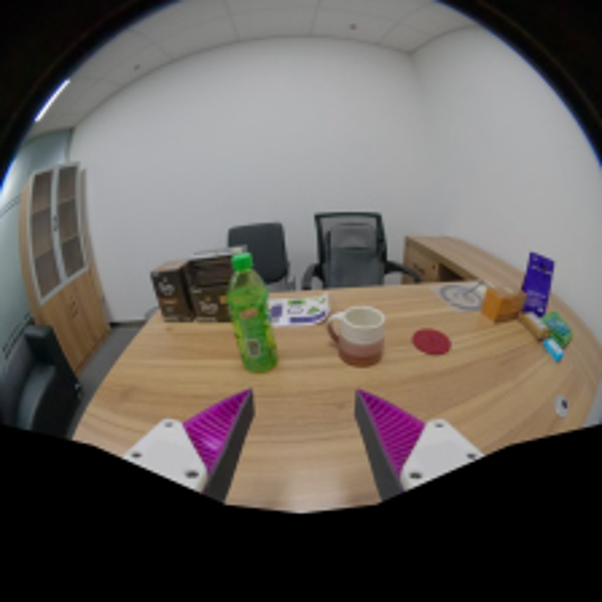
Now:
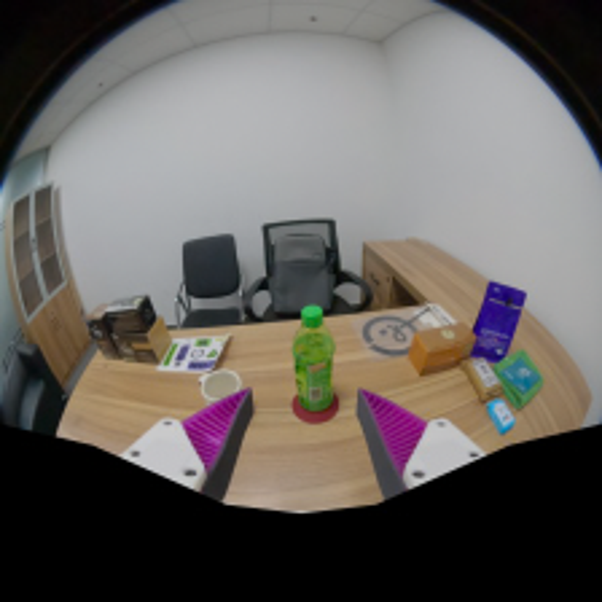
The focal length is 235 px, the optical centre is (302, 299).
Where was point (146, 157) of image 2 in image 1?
[188, 144]
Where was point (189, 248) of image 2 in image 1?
[235, 234]
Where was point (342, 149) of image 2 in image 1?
[381, 151]
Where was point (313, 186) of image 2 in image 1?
[354, 184]
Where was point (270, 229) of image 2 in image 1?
[321, 219]
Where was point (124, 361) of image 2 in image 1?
[198, 323]
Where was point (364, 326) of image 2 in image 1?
[440, 290]
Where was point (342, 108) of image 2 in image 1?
[380, 114]
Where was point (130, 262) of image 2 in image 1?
[163, 249]
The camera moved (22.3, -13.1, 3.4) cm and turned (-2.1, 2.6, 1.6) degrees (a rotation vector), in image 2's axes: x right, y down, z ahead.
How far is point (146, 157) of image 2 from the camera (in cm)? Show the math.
Same point in image 1: (188, 144)
Lens distortion: too large to triangulate
Estimated depth ≈ 122.4 cm
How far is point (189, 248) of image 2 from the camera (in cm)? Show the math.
Same point in image 1: (235, 234)
Lens distortion: too large to triangulate
Estimated depth ≈ 135.8 cm
